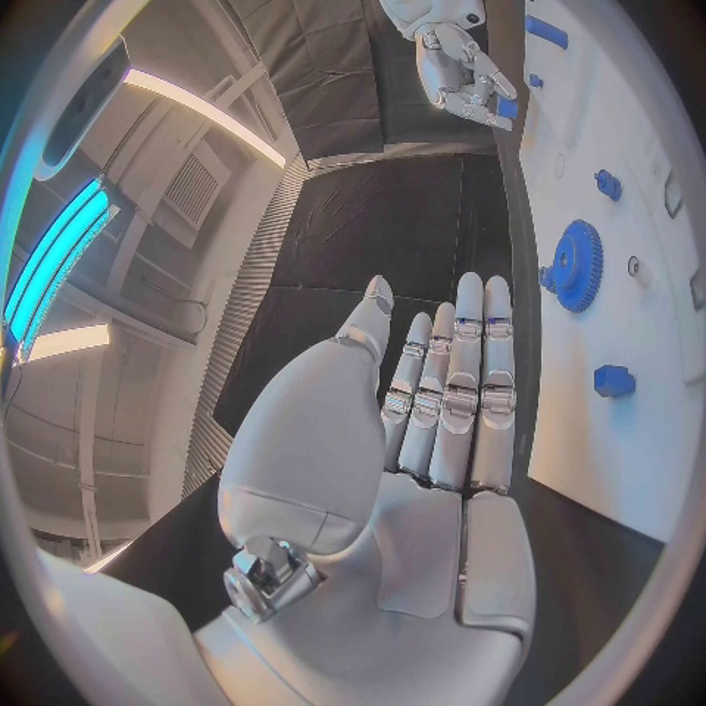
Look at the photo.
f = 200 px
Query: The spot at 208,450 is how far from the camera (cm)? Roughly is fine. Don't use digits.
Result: one hundred sixteen centimetres
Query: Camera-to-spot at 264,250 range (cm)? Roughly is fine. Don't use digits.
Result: one hundred thirty-five centimetres
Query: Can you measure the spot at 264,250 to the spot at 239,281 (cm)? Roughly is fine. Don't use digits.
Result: thirty-two centimetres
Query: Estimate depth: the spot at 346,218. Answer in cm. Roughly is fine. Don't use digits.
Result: one hundred one centimetres
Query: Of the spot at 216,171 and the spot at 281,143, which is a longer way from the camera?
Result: the spot at 281,143
